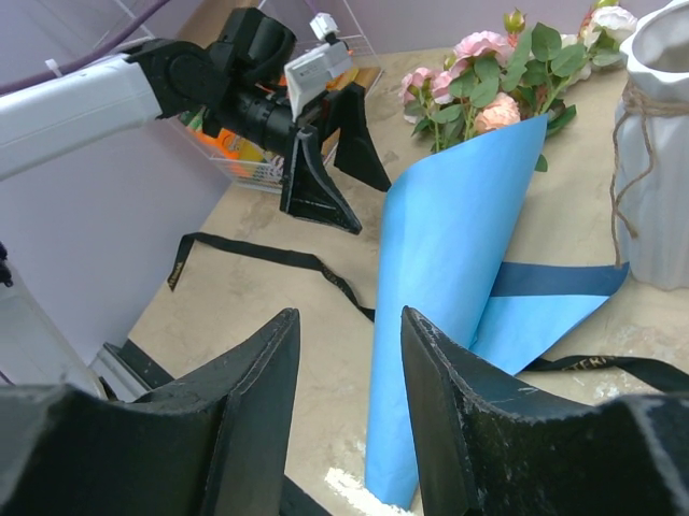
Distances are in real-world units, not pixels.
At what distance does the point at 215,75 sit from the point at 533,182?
1.226 ft

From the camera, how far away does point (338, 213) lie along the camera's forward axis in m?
0.43

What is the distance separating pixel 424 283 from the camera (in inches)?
16.20

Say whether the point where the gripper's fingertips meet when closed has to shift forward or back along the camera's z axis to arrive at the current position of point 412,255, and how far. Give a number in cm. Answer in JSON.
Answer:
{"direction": "forward", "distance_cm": 26.9}

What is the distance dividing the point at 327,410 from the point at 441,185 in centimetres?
28.6

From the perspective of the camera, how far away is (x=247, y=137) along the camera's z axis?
1.456ft

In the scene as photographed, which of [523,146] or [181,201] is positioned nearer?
[523,146]

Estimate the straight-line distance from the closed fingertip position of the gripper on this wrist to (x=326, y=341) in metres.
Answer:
0.41

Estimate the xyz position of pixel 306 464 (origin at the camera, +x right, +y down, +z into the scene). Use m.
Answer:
(-0.053, 0.226, 0.475)

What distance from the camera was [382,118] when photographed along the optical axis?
715 millimetres

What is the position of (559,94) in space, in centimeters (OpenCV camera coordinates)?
(26.1, -21.6, 53.1)

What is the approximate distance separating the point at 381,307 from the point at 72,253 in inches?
22.22

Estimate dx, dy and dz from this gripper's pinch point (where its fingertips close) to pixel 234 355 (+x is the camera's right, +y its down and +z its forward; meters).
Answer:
(-0.026, 0.003, -0.052)

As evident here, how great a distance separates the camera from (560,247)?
17.85 inches

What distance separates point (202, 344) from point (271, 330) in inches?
23.47

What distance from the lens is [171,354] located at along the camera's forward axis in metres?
0.69

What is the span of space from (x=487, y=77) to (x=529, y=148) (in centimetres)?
16.1

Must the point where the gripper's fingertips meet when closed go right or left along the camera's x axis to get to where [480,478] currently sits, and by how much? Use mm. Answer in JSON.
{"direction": "right", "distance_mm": 20}

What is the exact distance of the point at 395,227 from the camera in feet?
1.41

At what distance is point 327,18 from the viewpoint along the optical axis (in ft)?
1.24

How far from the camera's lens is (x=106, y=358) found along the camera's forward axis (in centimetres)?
76.3

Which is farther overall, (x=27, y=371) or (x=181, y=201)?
(x=181, y=201)

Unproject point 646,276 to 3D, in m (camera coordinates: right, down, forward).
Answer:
(0.267, 0.011, 0.380)

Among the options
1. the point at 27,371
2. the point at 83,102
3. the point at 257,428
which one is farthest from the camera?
the point at 27,371

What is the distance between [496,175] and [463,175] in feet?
0.11

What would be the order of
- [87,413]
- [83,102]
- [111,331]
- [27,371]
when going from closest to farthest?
[87,413], [83,102], [27,371], [111,331]

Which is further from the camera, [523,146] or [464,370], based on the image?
[523,146]
